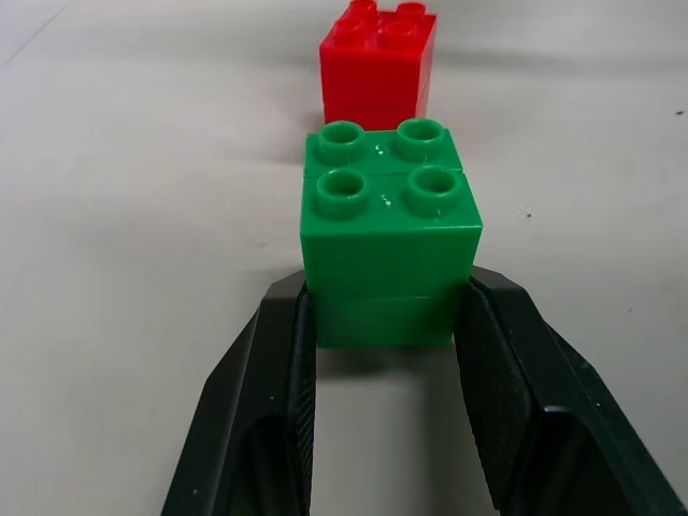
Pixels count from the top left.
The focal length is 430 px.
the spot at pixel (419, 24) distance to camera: 132 mm
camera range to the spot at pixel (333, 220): 79 mm
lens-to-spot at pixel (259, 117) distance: 160 mm
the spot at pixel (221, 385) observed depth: 69 mm
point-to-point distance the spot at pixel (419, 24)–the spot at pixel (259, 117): 66 mm
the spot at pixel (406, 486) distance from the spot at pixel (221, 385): 39 mm
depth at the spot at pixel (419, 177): 83 mm
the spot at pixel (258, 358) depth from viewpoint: 70 mm
